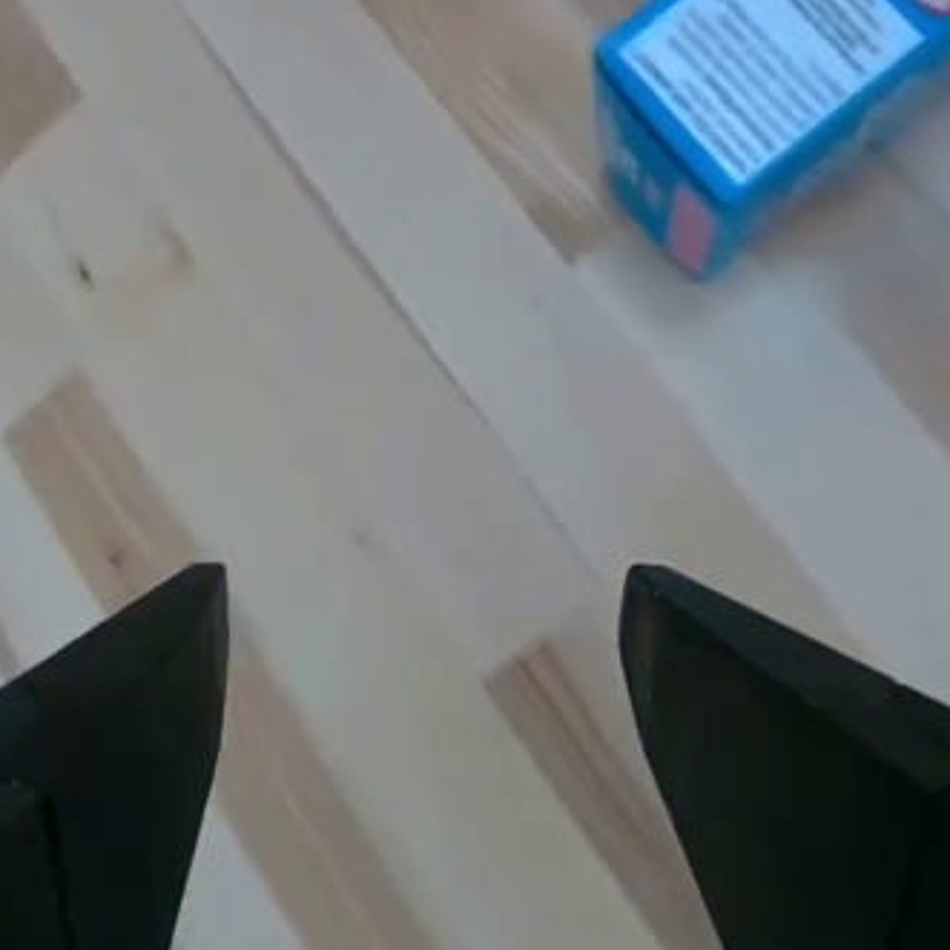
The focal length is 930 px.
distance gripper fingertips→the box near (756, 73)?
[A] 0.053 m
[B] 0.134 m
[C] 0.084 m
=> B
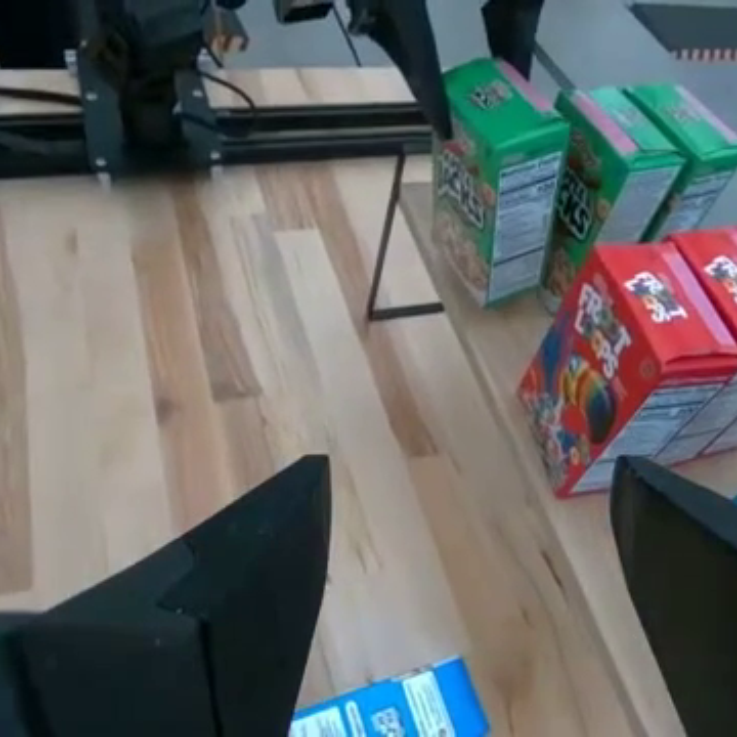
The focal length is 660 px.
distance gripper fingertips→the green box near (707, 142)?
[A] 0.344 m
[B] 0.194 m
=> A
